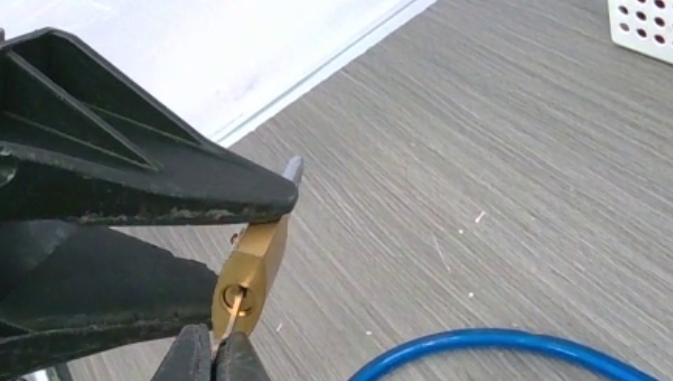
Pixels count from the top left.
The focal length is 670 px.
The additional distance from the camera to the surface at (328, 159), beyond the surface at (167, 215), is 45 centimeters.
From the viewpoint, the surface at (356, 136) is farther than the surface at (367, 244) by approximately 9 centimeters.
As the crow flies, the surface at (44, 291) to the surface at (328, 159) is 45 centimeters.
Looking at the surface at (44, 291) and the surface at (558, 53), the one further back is the surface at (558, 53).
